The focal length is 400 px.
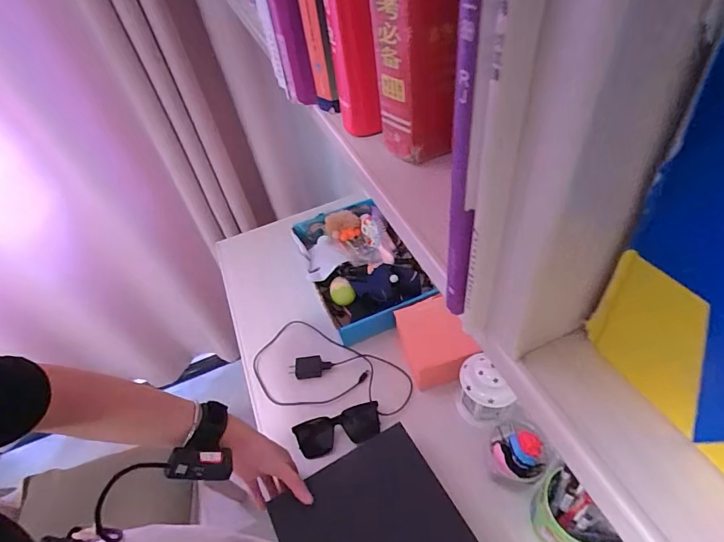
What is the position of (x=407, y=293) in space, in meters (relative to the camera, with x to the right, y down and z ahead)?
(0.084, 0.042, 0.752)

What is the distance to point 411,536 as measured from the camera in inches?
19.49

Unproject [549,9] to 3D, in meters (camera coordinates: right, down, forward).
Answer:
(0.041, -0.057, 0.088)

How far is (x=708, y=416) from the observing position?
0.127 metres

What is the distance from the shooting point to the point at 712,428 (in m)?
0.128

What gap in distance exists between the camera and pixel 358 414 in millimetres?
650

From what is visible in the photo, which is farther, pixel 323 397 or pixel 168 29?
pixel 168 29

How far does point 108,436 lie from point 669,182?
0.515 metres

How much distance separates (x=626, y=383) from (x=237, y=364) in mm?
1523

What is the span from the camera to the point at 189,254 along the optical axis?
1.152 m

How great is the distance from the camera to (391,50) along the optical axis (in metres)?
0.222

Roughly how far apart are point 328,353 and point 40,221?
2.860ft

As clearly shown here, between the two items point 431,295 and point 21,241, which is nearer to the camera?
point 431,295

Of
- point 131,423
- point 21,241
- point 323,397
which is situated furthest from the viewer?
point 21,241

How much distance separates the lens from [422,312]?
68.6cm

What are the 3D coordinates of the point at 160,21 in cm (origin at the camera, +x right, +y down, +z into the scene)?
(-40.6, -50.3, 81.2)

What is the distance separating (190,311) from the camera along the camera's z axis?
4.129 feet

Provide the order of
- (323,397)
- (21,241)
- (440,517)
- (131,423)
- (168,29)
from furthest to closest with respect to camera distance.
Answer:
1. (21,241)
2. (168,29)
3. (323,397)
4. (440,517)
5. (131,423)

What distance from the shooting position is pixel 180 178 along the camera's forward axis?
1.007 meters

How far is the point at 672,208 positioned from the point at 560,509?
522mm

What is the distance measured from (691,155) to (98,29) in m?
1.012

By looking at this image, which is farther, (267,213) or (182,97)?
(267,213)

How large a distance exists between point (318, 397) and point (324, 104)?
51.4cm
